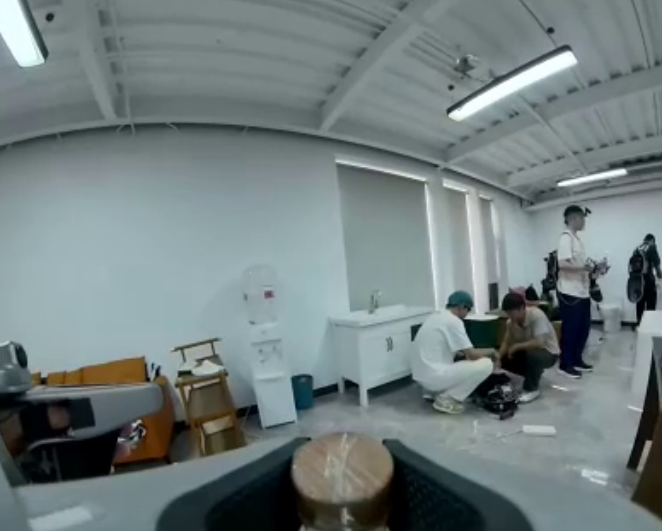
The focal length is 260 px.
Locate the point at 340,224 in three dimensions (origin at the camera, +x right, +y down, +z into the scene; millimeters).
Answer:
(94, -425, 2680)

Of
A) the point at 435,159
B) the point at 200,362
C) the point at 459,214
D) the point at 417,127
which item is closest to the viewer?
the point at 200,362

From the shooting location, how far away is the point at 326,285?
2.513 metres

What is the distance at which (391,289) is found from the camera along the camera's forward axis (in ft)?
9.623

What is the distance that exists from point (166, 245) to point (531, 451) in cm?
296.0

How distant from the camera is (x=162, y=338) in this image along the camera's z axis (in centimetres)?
182.0

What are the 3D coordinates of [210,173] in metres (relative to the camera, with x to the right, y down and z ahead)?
(-1.049, -0.829, 2.176)

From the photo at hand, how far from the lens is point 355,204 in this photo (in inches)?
112.66

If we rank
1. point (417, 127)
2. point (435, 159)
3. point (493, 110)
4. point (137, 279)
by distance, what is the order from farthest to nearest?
point (435, 159) > point (417, 127) > point (493, 110) > point (137, 279)

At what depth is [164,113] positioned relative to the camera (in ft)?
6.102

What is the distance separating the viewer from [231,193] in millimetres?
2236

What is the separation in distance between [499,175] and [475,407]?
3.846 meters

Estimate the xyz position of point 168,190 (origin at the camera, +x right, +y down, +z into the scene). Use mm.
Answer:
(-1357, -664, 2004)

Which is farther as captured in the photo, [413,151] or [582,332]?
[413,151]

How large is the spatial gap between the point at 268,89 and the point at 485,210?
379.1cm

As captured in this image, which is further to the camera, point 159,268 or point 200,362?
point 159,268

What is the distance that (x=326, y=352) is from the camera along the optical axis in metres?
2.413

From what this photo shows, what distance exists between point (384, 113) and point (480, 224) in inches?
94.32

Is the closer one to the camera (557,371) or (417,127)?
(557,371)

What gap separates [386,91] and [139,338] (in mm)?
2971

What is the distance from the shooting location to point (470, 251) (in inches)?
147.92

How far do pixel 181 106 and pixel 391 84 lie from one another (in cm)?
178.3

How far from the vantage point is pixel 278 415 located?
1.791m
